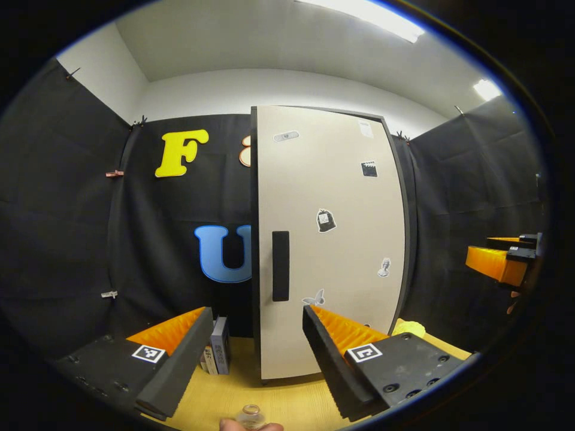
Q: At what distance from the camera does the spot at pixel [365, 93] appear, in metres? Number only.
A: 1.234
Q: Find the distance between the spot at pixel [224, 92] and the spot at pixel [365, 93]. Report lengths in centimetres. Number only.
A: 116.0
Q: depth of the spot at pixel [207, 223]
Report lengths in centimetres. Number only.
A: 81.6
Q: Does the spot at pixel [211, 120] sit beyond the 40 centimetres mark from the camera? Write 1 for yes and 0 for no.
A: 1
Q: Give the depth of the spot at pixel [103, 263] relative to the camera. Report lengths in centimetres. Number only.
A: 56.9
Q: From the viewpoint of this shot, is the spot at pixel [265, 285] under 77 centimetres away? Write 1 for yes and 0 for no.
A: 1
